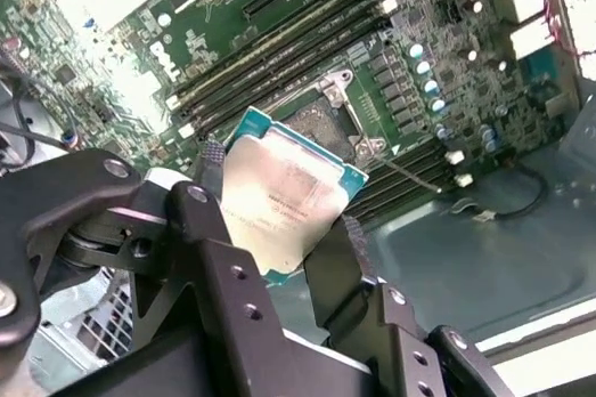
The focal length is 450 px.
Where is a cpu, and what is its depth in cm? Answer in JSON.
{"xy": [290, 196], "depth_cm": 14.4}
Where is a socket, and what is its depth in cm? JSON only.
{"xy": [333, 110], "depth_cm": 31.2}
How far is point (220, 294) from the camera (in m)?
0.08
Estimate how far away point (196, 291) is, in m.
0.08
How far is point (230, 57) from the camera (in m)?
0.30
